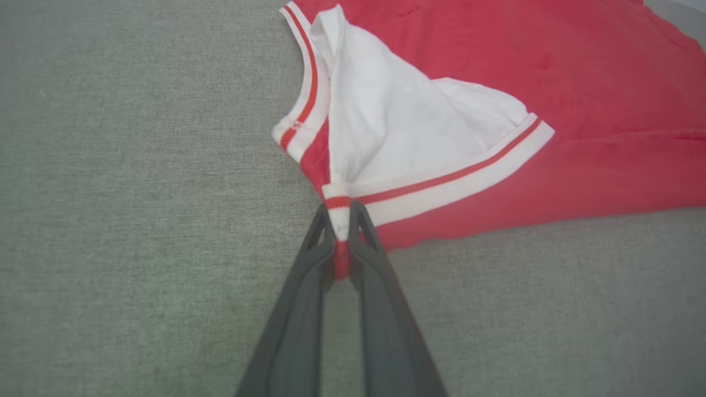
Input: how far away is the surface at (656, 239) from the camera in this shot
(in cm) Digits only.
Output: 17.2
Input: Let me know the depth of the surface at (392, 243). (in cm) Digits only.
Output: 14.4
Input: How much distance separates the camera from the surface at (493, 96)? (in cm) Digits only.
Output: 17.4
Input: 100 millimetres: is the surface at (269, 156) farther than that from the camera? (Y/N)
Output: Y
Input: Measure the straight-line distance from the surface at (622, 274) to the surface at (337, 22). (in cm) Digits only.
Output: 23.2
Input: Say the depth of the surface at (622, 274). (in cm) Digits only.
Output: 16.1
